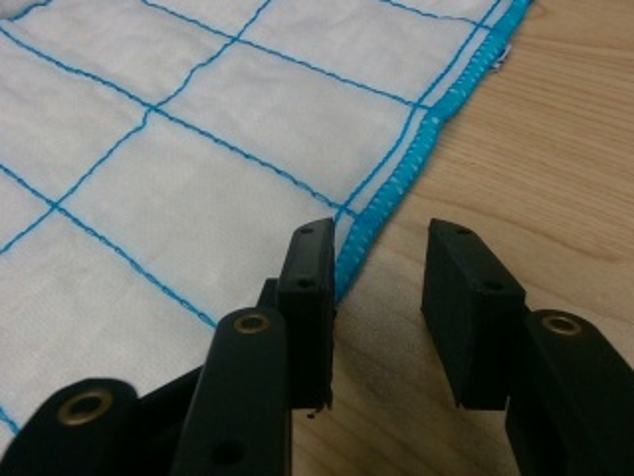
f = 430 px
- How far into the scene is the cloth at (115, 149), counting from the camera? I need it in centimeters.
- 15.1 cm.
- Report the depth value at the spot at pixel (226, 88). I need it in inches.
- 6.3 in.
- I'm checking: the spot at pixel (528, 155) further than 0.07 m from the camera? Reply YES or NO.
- YES.
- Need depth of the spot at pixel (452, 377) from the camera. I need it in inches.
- 3.1 in.
